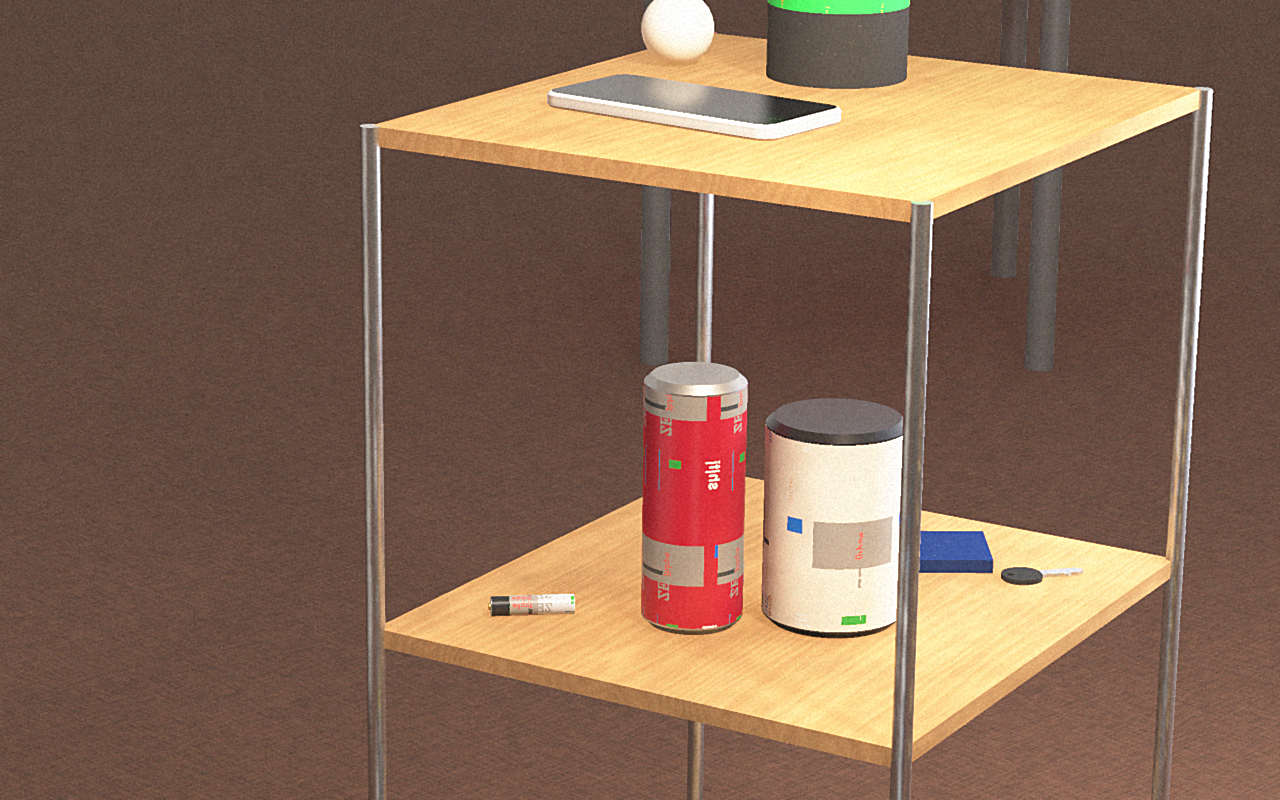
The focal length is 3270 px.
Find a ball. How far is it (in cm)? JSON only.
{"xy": [677, 30], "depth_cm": 176.7}
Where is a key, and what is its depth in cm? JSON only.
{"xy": [1034, 574], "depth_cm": 177.6}
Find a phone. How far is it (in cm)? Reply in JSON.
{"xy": [695, 107], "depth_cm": 163.1}
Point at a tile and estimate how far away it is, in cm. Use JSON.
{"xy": [954, 552], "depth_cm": 179.6}
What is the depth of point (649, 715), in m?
2.319
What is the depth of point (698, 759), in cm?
201.2
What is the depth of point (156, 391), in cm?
310.3
